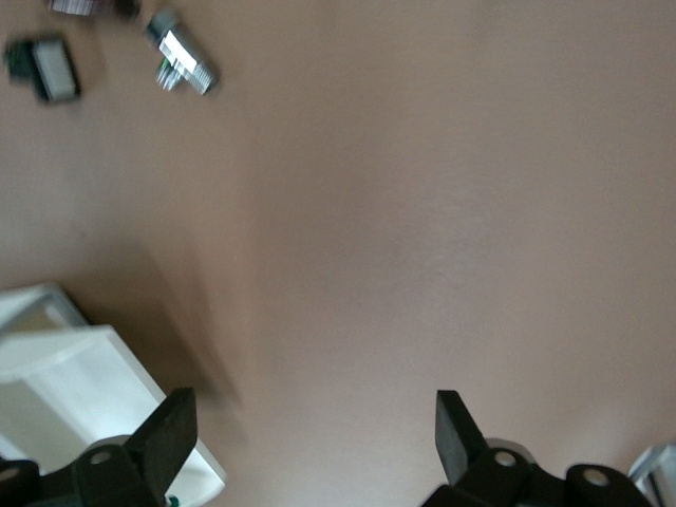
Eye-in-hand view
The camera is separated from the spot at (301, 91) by 311 millimeters.
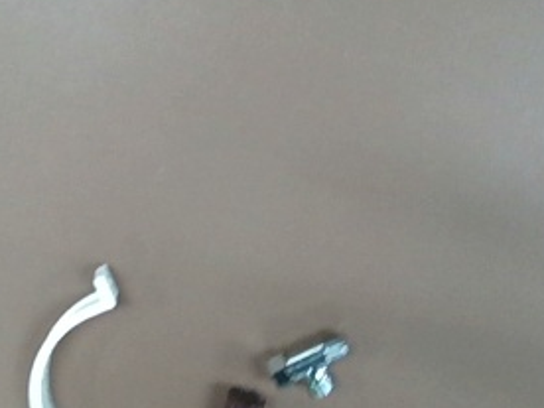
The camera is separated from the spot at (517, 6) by 544 millimeters.
